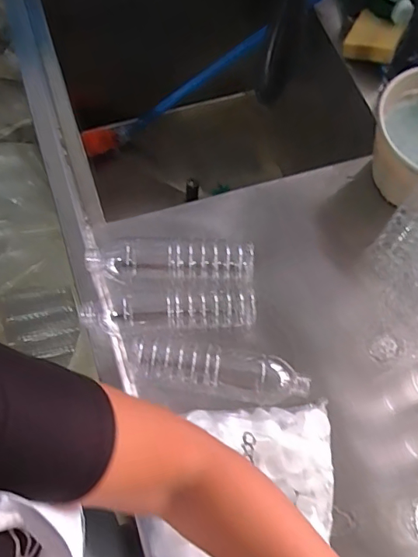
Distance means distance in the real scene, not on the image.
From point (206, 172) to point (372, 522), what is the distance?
0.79 metres

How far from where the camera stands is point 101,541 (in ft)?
1.80

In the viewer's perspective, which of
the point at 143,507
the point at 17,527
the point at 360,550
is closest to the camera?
the point at 17,527

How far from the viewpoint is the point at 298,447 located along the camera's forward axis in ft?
1.55

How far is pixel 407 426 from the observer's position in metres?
0.61

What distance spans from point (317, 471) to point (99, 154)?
0.92 meters

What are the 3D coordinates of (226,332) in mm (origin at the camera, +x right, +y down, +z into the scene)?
(21, 69, 572)

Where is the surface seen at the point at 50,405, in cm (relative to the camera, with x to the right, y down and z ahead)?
(-9.2, 7.4, 26.3)

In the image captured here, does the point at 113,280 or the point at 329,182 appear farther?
the point at 329,182

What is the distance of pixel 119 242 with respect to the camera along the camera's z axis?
1.930 ft

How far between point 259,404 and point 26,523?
0.33 m

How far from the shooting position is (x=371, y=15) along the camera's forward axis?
822mm

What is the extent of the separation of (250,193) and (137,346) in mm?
288

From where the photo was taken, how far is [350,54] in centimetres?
80.0

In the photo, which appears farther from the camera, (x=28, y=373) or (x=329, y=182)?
(x=329, y=182)

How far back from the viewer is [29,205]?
3.614 feet

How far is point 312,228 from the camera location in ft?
2.36

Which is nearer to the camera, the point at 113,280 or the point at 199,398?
the point at 199,398

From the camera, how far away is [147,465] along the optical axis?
28.2 cm

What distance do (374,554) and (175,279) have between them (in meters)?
0.39

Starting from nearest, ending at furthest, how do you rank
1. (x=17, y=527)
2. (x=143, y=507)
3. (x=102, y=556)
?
(x=17, y=527)
(x=143, y=507)
(x=102, y=556)

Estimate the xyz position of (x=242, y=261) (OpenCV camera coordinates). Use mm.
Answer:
(41, -17, 602)

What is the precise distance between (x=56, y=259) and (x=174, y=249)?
67.8cm
